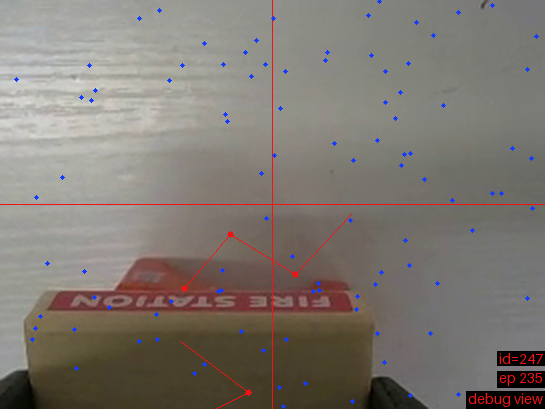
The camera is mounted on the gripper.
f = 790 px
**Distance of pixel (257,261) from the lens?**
around 21.4 cm

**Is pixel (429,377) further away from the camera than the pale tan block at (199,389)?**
yes

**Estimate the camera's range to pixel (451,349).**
around 21.8 cm

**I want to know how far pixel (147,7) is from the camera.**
around 20.5 cm

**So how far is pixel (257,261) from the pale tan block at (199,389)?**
around 8.1 cm

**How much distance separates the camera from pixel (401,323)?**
around 21.7 cm

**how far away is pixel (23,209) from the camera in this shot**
around 21.3 cm

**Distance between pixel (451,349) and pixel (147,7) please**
around 12.2 cm

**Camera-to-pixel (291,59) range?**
around 20.7 cm

